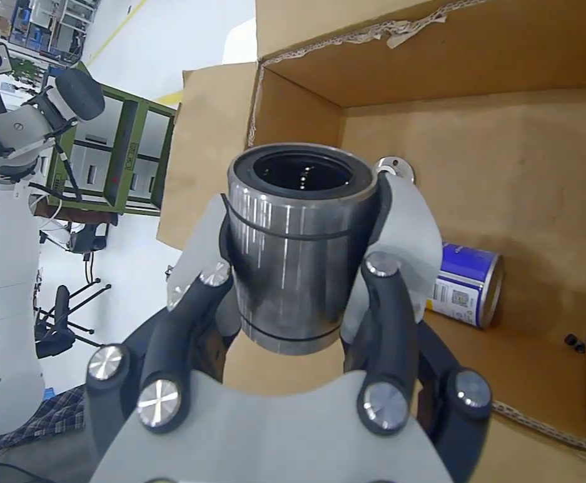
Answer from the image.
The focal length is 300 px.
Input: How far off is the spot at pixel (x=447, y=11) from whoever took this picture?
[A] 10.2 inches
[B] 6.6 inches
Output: B
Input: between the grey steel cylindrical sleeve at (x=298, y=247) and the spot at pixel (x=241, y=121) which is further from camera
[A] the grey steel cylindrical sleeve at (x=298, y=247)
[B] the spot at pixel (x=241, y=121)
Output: B
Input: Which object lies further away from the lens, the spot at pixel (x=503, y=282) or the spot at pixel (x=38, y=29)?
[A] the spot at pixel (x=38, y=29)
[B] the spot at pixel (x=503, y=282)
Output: A
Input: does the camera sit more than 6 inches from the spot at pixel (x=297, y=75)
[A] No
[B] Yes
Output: B
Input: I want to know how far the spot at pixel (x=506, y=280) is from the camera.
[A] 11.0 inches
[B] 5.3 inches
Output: A
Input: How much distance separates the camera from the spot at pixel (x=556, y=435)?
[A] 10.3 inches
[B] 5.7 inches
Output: B
